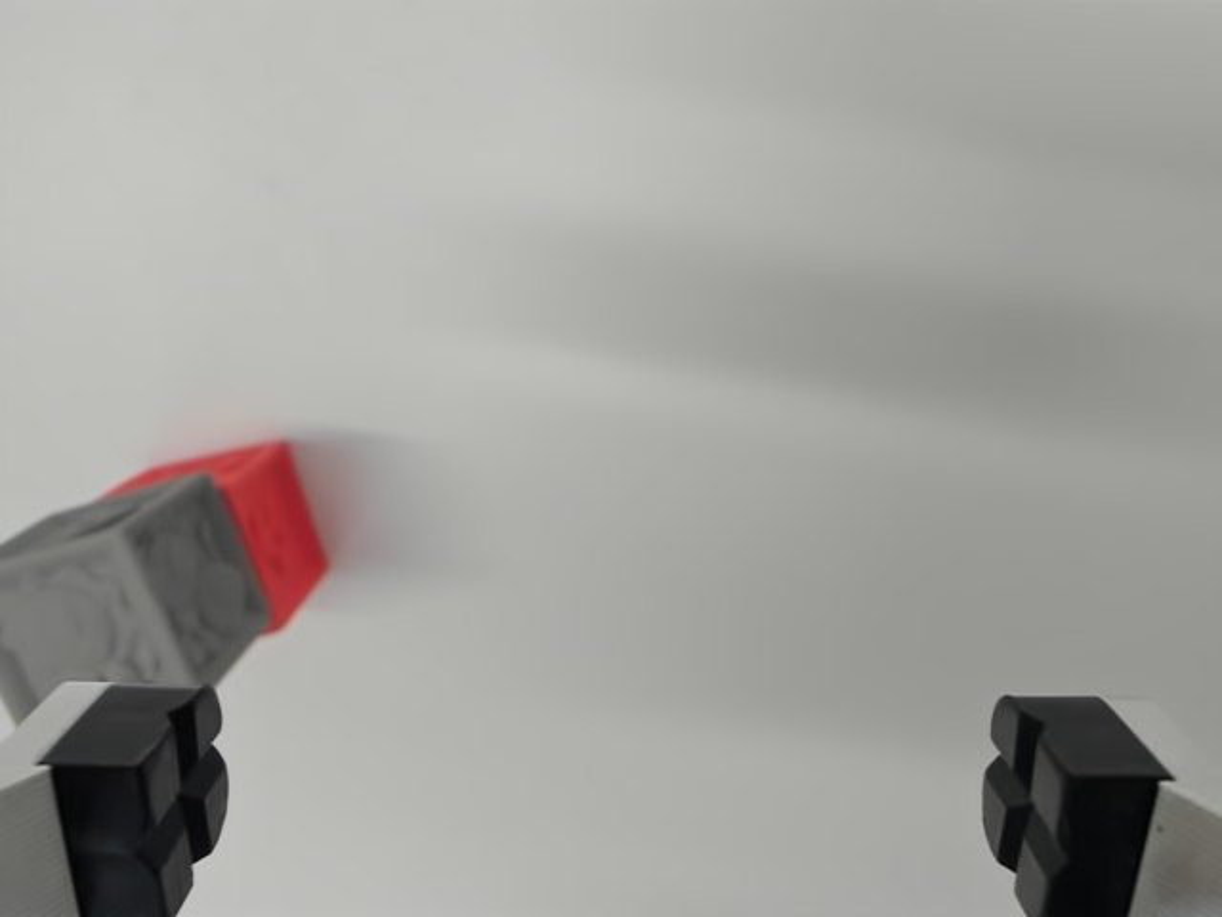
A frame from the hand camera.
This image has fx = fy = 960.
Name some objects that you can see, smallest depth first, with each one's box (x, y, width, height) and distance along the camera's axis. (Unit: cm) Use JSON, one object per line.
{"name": "gray block", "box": [0, 474, 267, 246], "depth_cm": 25.9}
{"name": "red block", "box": [107, 441, 220, 191], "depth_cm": 32.9}

